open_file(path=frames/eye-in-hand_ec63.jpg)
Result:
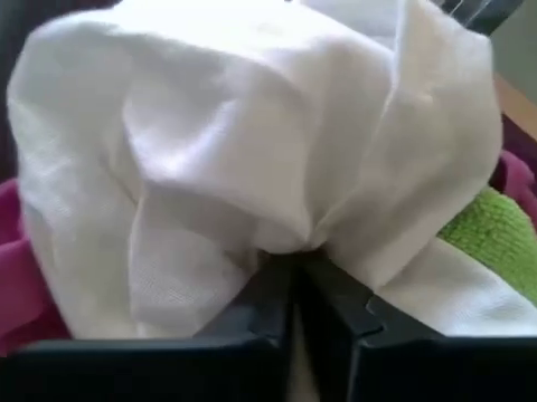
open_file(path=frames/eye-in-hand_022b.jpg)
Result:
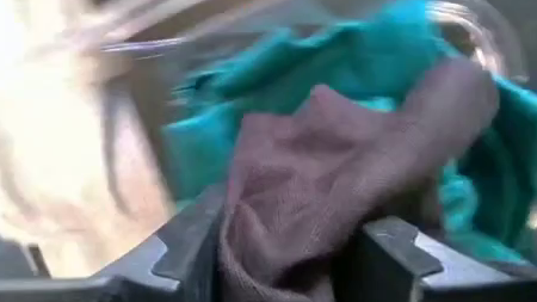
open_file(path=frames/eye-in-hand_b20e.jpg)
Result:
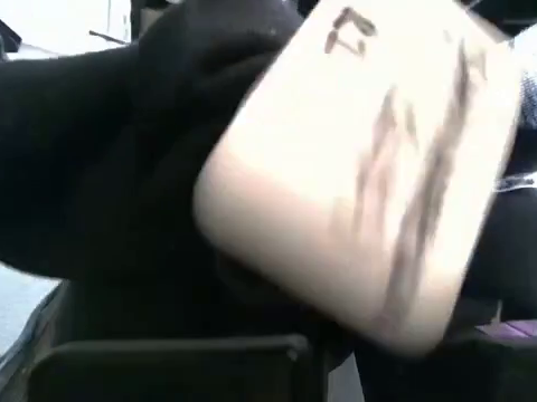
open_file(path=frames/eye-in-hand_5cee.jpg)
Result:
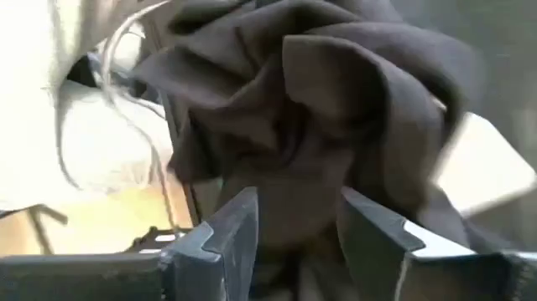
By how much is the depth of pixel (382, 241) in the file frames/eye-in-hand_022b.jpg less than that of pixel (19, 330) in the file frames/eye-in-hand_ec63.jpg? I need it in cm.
3.2
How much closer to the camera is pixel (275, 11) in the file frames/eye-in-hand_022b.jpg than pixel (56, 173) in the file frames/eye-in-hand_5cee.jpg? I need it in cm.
23.3
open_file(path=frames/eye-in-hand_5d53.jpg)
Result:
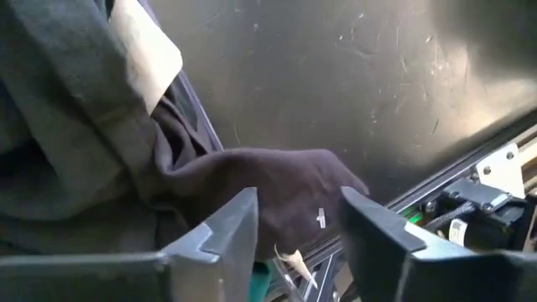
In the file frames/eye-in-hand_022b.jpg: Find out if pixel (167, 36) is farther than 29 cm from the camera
no
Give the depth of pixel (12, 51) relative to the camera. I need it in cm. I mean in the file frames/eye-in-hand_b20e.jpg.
51.9
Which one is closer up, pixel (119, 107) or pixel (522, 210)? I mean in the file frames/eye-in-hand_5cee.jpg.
pixel (522, 210)
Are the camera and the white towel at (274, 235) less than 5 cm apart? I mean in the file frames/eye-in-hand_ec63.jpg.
no
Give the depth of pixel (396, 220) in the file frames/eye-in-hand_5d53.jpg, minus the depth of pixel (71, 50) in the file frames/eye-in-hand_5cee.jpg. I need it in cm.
-36.3
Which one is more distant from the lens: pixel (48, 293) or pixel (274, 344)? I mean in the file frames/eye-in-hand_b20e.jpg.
pixel (48, 293)
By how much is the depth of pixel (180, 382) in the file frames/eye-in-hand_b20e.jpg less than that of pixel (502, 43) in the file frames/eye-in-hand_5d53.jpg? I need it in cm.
22.5
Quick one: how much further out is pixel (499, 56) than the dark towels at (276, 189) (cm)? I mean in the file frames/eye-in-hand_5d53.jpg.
13.8
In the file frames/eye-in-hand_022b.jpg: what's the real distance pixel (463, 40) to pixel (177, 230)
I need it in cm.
15.0
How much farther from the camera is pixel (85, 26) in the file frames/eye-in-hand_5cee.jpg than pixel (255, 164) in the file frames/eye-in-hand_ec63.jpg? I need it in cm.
35.3
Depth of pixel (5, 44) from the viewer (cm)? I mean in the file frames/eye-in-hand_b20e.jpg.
51.1
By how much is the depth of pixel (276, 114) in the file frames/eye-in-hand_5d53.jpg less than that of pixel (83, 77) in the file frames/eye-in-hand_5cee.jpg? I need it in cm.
31.2
